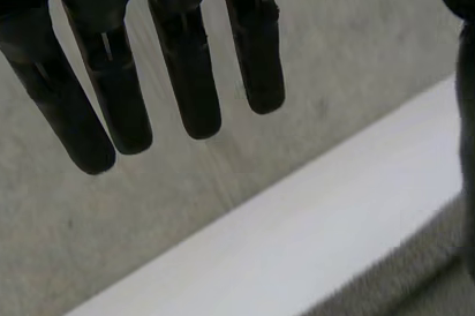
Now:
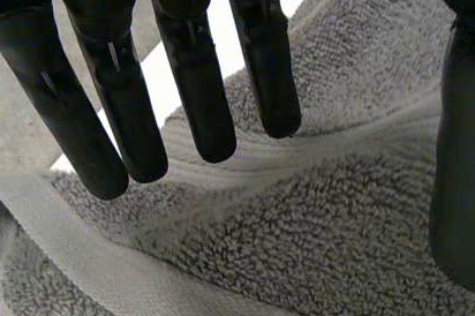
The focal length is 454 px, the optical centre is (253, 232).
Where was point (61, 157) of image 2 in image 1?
[139, 271]
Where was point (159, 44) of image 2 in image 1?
[254, 199]
